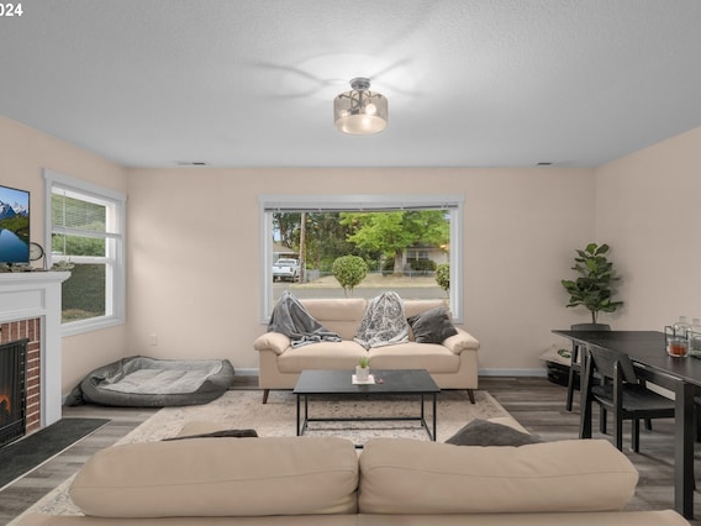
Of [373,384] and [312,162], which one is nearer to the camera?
[373,384]

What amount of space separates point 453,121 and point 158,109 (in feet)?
7.58

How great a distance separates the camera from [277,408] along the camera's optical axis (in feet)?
12.9

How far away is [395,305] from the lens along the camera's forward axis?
15.4ft

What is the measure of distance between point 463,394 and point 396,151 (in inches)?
103

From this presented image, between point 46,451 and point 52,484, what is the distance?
0.56 metres

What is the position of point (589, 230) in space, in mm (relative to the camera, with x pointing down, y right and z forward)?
(-397, 2913, 4920)

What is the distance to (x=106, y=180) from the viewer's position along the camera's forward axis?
4.67 m

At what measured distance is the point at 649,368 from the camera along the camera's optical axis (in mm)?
2323

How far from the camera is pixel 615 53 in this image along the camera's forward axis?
7.35 ft

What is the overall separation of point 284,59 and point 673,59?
7.28ft

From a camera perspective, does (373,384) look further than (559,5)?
Yes

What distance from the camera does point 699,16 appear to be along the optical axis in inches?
74.3

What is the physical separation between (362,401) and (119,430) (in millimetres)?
2106

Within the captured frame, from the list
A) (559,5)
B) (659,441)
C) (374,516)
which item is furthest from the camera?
(659,441)

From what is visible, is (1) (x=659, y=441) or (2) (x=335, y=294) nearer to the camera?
(1) (x=659, y=441)

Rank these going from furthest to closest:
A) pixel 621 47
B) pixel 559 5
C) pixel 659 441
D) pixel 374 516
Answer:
pixel 659 441, pixel 621 47, pixel 559 5, pixel 374 516

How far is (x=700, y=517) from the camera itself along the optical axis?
7.17ft

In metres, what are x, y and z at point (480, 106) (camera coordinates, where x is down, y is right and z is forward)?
(-1.17, 0.98, 3.04)

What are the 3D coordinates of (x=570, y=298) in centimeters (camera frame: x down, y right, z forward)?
(42, 265, 485)

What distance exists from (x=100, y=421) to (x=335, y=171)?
3.48 m

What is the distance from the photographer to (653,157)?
3.96 m

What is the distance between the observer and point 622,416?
8.52ft
